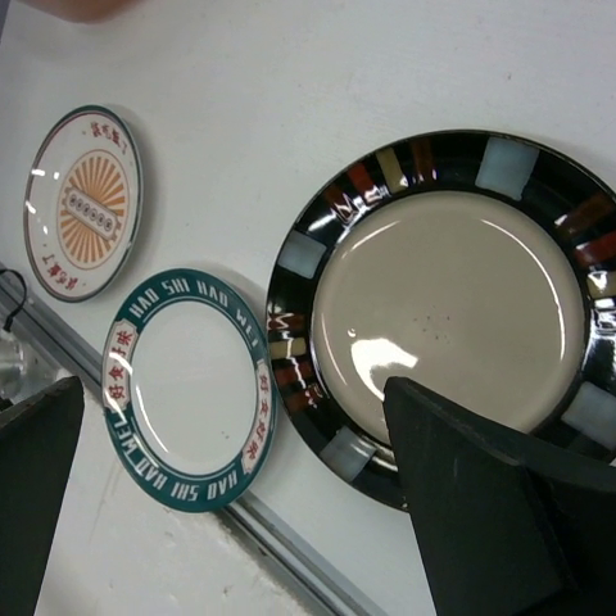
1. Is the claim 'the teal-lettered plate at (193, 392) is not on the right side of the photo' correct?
Yes.
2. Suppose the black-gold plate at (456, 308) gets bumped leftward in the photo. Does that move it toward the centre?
Yes.
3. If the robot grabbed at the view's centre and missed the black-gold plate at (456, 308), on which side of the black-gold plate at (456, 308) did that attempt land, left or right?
Left.
